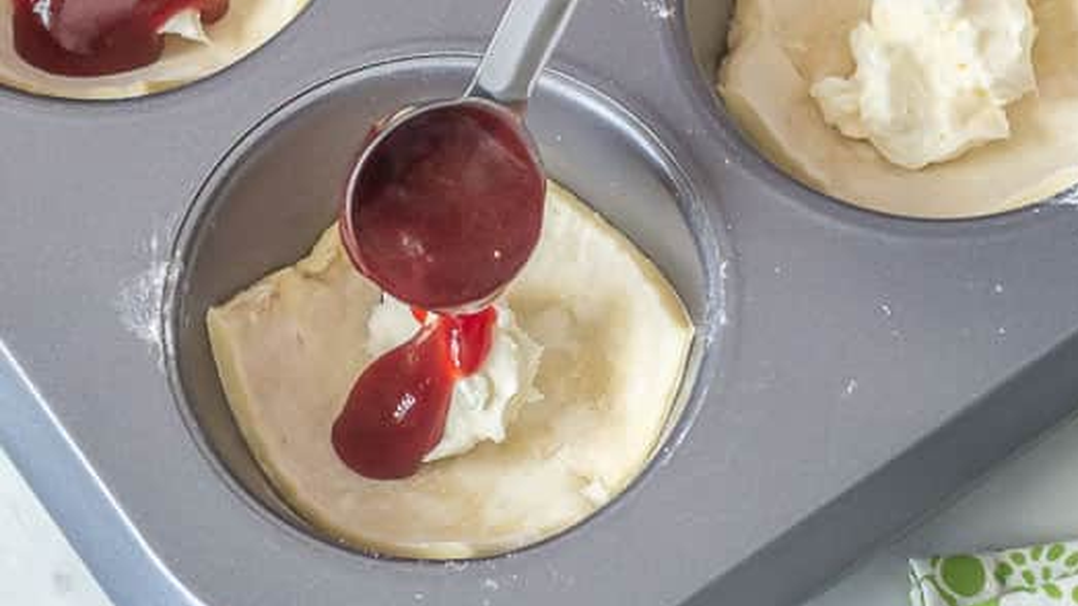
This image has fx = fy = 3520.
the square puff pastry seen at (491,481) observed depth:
51.7 cm
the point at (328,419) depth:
52.1 cm
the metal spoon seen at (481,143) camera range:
50.8 cm
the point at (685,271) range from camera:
52.5 cm
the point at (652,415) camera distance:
51.3 cm
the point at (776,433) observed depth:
49.7 cm
